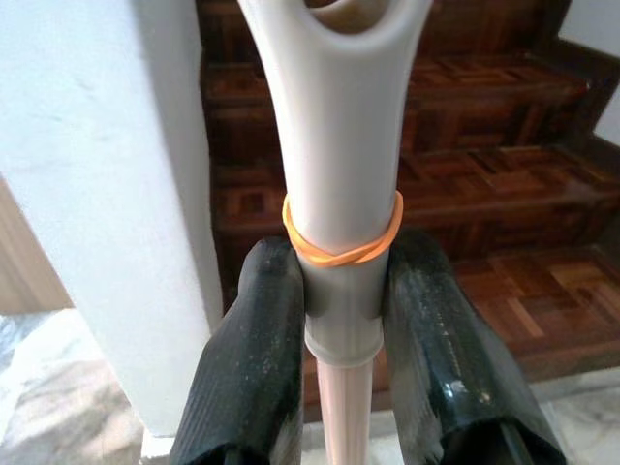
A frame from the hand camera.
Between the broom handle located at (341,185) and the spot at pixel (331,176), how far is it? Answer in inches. 0.1 inches.
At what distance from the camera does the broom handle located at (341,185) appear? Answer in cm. 6.6 centimeters.
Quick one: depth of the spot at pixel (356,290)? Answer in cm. 8.3 centimeters.
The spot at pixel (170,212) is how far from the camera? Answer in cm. 40.9 centimeters.
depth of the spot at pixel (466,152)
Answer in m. 0.983 meters.
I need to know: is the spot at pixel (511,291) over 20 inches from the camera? Yes.
